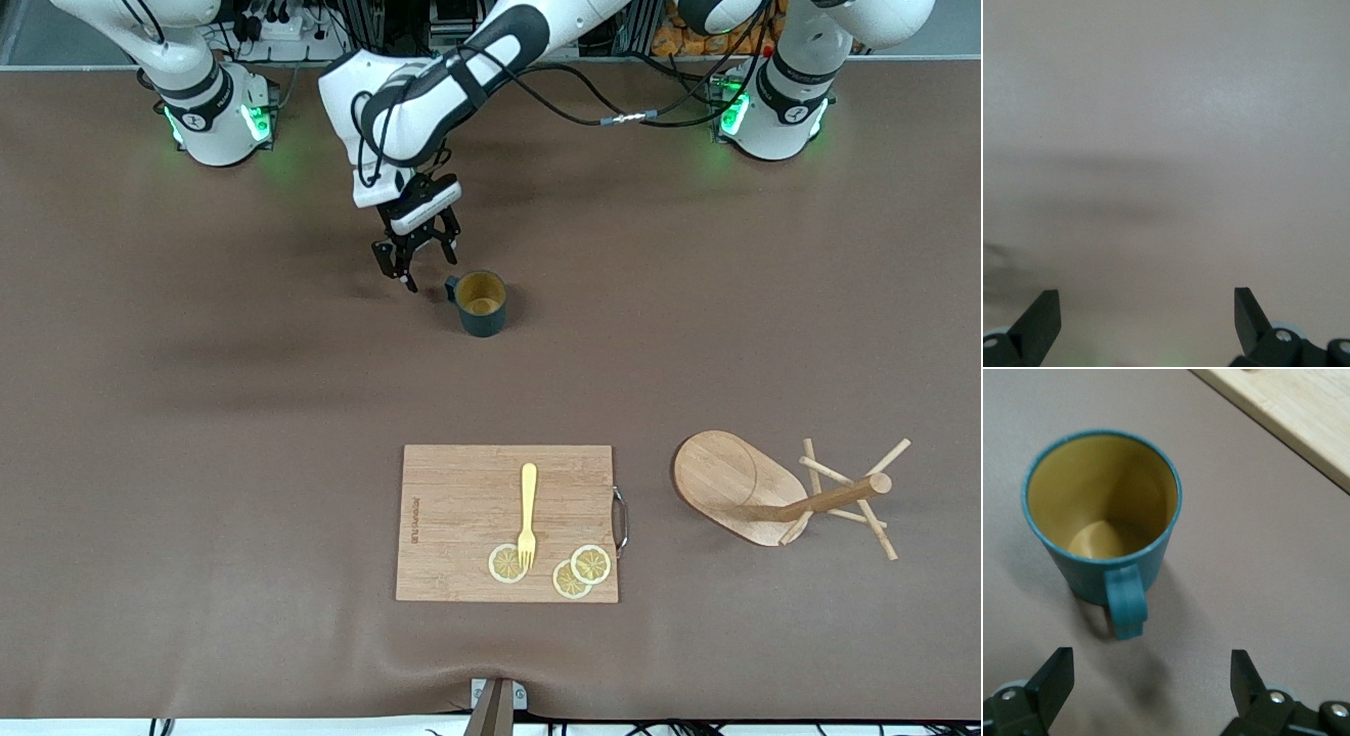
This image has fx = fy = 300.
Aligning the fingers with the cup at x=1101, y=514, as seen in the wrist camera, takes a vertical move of 0.089 meters up.
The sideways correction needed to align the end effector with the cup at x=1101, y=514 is 0.047 meters left.
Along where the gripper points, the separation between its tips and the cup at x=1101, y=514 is 0.085 meters.
